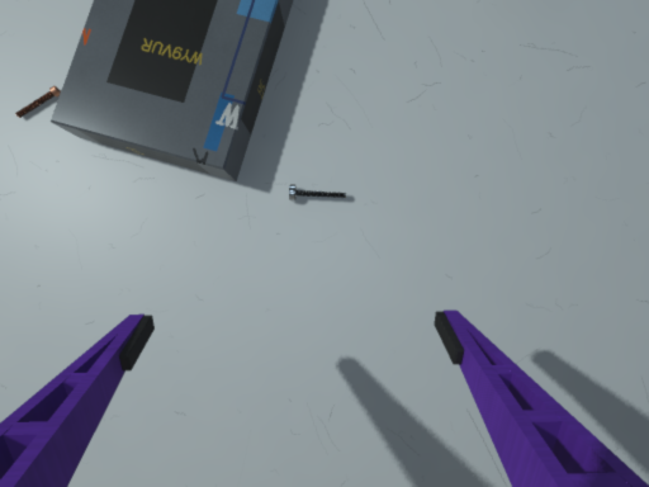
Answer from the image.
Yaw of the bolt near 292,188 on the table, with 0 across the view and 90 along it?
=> 3°.
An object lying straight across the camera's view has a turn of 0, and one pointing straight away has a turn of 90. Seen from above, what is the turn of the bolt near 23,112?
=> 33°.
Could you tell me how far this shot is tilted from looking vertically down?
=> 6°.
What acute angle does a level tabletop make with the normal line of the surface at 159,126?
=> 90°.
